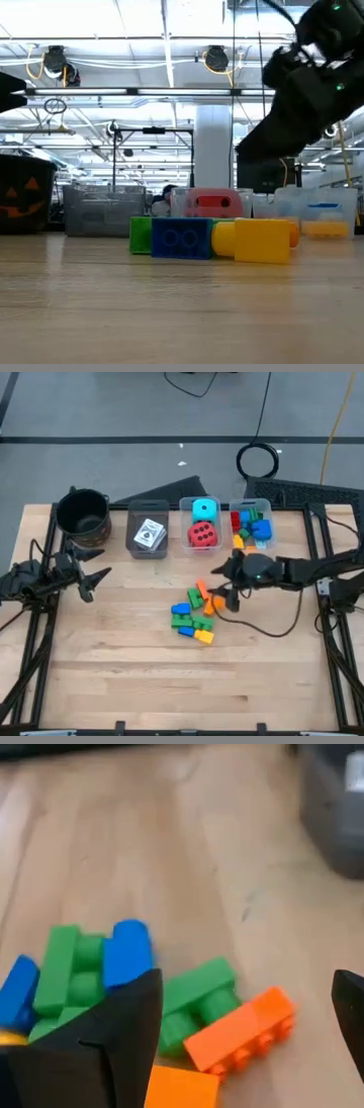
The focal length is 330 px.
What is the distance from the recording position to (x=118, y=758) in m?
0.471

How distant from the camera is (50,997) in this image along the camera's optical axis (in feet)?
0.675

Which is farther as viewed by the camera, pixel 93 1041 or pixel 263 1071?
pixel 263 1071

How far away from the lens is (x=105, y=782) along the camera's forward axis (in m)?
0.433

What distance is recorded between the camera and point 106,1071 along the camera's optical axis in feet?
0.213

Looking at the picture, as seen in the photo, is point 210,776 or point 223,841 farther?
point 210,776

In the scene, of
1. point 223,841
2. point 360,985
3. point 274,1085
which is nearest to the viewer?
point 360,985

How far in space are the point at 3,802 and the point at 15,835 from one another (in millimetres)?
83

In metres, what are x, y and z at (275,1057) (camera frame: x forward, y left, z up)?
(0.190, -0.056, -0.078)

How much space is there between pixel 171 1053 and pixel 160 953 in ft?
0.268

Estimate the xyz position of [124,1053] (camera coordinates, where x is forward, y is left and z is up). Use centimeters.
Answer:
(7.4, 1.2, -2.8)

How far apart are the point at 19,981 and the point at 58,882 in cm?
13.1

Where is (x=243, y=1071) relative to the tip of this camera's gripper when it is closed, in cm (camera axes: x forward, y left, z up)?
(8.1, -1.3, -6.5)

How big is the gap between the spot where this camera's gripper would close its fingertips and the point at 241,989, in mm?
117

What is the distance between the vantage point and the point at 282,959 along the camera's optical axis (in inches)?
9.08

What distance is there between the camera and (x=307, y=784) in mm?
297

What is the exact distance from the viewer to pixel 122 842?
1.140ft

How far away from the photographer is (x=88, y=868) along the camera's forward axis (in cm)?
32.8

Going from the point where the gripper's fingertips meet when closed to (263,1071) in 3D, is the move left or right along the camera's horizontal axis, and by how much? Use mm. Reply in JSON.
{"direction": "right", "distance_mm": 24}

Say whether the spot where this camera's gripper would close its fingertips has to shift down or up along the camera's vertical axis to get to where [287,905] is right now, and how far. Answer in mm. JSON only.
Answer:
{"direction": "up", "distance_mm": 36}

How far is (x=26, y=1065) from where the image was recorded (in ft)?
0.141

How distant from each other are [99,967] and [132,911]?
0.070 m

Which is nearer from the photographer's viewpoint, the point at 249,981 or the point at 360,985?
the point at 360,985

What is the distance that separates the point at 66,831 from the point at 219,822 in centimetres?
16.6

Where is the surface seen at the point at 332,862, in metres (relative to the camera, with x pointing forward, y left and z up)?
(0.278, -0.133, 0.057)

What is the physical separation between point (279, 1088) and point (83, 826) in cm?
32.4

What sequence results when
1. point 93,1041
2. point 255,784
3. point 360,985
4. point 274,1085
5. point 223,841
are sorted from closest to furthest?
point 93,1041 < point 360,985 < point 274,1085 < point 223,841 < point 255,784
